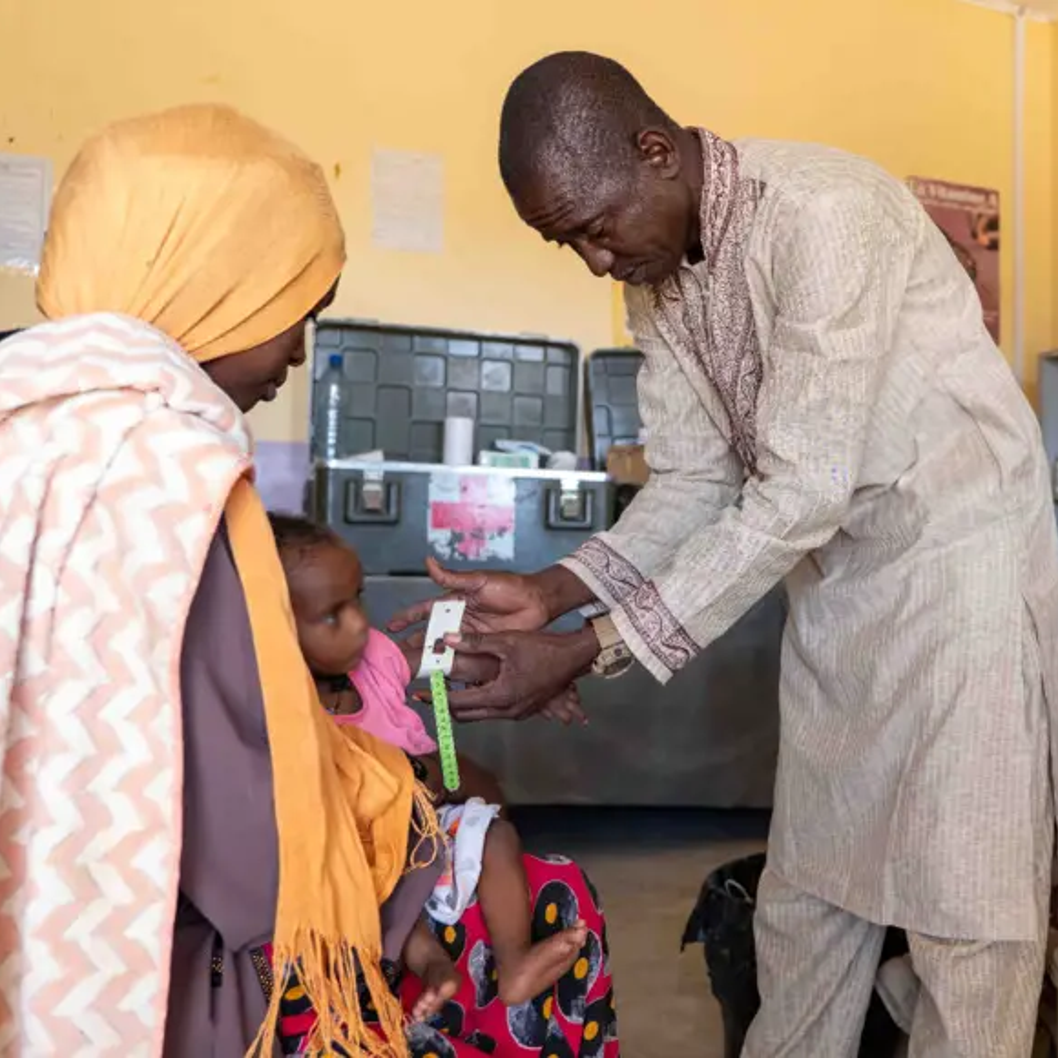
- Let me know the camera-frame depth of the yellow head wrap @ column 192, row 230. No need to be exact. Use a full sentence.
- Seen from the camera, the yellow head wrap @ column 192, row 230 lies at a depth of 1.7 m.
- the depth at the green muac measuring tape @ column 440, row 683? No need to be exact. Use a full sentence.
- The green muac measuring tape @ column 440, row 683 has a depth from the camera of 2.0 m.
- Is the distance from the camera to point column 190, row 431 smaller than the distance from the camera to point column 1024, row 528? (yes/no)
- Yes.
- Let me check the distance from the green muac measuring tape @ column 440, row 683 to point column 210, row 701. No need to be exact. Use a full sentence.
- The Euclidean distance from the green muac measuring tape @ column 440, row 683 to point column 210, row 701 measures 0.4 m.
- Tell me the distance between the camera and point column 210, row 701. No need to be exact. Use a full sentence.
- By my estimate, point column 210, row 701 is 1.6 m from the camera.
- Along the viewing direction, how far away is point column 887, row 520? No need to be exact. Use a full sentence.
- The photo places point column 887, row 520 at a depth of 2.2 m.
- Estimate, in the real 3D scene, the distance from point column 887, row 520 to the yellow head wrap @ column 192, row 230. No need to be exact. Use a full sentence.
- Point column 887, row 520 and the yellow head wrap @ column 192, row 230 are 0.8 m apart.
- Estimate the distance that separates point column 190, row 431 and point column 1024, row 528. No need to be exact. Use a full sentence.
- The estimated distance from point column 1024, row 528 to point column 190, row 431 is 1.0 m.
